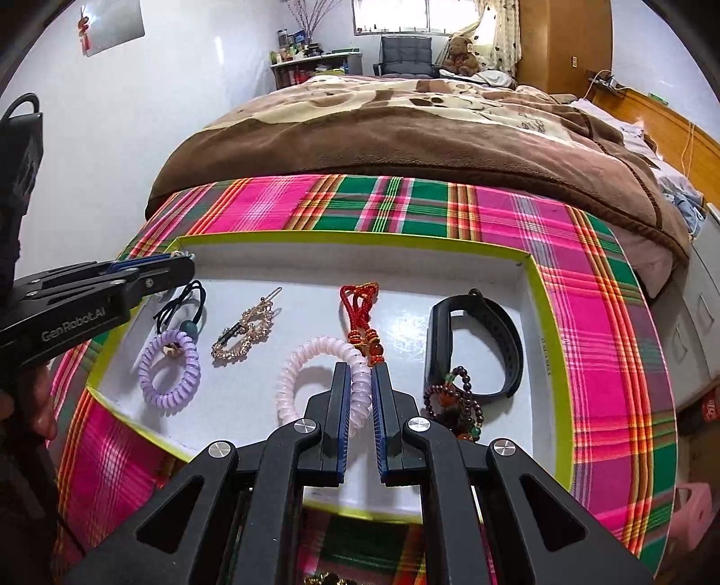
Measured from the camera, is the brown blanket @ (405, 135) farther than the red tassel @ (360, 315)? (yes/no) Yes.
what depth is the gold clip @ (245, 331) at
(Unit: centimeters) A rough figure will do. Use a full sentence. The range from the camera to the gold clip @ (245, 331) is 17 centimeters.
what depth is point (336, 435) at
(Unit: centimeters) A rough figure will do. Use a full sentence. The camera sees point (336, 435) at a depth of 8 centimeters.
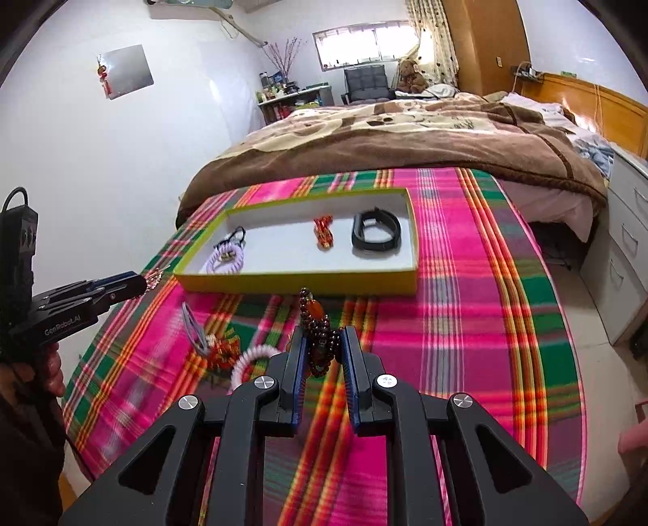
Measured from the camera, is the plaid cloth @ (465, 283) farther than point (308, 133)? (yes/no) No.
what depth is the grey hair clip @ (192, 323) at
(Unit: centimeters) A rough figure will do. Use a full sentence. The range from the camera to the grey hair clip @ (192, 323) is 20 centimeters.
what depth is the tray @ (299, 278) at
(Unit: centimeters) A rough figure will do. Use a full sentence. The camera sees the tray @ (299, 278) at a depth of 22 centimeters.
